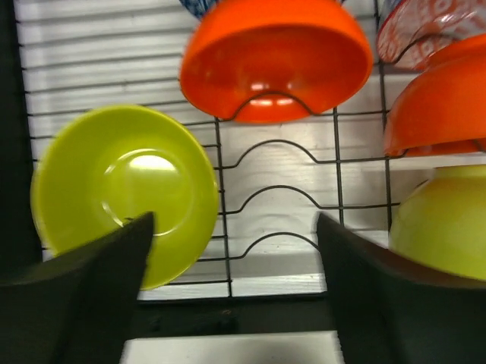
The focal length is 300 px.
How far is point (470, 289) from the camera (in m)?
0.048
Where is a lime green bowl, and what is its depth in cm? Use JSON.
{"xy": [125, 161], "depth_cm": 23.2}
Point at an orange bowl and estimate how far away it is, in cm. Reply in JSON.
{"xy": [267, 61], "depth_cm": 20.0}
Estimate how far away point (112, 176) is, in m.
0.230
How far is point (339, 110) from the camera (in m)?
0.240
